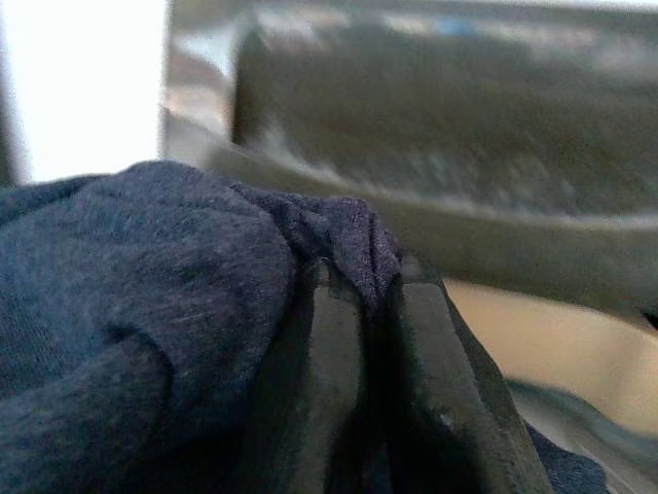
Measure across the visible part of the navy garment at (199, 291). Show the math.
Physical span: about 4.7 cm
Edges: (199, 172), (199, 439)
Span in pixels = 439 - 172 = 267 px
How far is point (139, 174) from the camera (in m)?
0.082
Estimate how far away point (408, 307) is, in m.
0.067
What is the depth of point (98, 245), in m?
0.069
